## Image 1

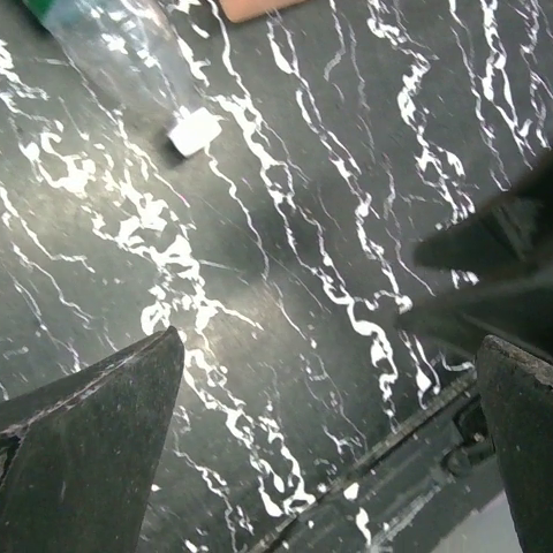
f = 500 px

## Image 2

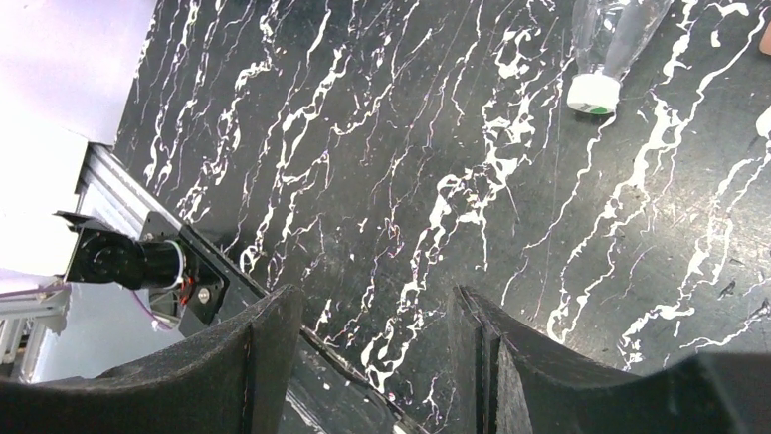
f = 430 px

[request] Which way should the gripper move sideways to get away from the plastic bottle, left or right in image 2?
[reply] Left.
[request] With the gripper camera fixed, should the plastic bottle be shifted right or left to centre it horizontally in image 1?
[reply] Right.
